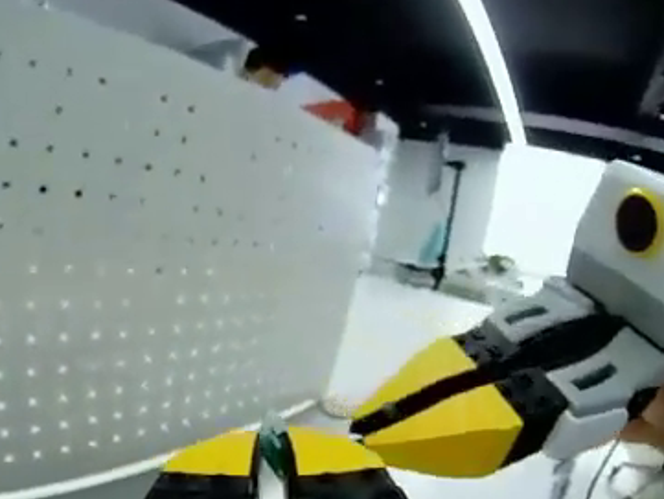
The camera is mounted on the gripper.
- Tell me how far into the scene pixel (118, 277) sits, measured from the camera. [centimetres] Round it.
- Close to 25 cm.
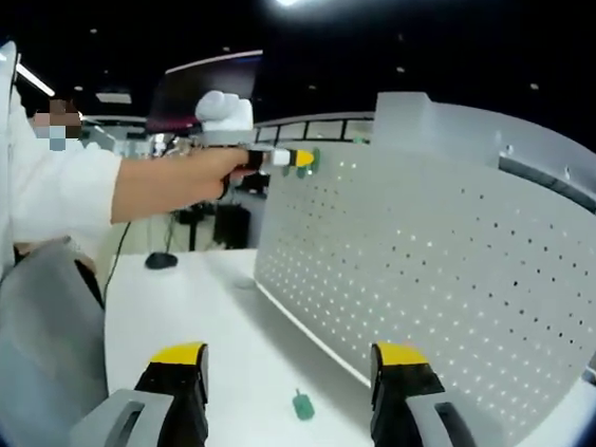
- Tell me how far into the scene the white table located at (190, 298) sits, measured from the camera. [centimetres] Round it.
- Close to 43 cm.
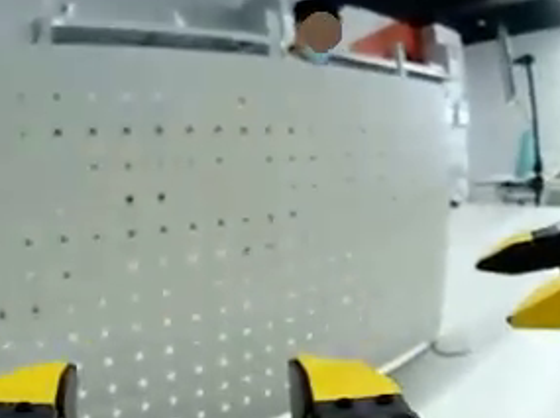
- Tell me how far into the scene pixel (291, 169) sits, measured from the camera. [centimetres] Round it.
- Close to 38 cm.
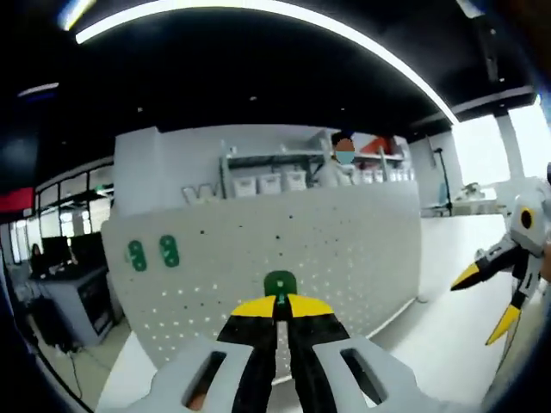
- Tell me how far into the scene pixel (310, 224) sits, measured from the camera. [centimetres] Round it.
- Close to 28 cm.
